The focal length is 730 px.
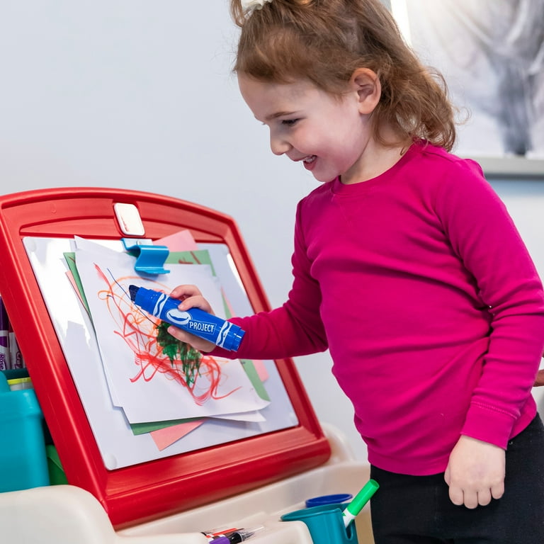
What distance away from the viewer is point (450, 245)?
0.65m

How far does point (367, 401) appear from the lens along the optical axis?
67 centimetres

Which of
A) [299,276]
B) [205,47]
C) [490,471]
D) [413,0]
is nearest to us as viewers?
[490,471]

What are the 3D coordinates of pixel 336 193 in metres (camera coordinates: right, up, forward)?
(0.06, 0.08, 0.71)

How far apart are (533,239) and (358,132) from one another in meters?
1.00

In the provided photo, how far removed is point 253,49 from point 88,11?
1.50 feet

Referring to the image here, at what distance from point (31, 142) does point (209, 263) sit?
11.1 inches

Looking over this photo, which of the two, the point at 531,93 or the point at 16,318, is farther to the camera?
the point at 531,93

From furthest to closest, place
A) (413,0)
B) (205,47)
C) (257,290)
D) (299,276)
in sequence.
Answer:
(413,0) → (205,47) → (257,290) → (299,276)

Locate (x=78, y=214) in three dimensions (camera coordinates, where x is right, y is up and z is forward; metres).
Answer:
(-0.21, 0.06, 0.78)

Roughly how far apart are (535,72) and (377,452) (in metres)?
1.20

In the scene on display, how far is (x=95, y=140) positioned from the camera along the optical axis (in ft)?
3.30

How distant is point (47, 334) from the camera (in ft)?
2.19

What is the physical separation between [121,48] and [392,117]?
510mm

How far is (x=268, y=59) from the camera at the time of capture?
64 cm

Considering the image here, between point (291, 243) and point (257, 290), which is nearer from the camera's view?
point (257, 290)

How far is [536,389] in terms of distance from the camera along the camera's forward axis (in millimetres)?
1486

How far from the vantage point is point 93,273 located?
2.44 ft

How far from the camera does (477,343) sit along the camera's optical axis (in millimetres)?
646

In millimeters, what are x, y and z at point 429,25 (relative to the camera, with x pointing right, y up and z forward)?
(313, 489, 1447)

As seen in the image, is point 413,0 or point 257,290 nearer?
point 257,290

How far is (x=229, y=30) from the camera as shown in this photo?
1177 millimetres

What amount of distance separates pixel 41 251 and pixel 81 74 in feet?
1.26
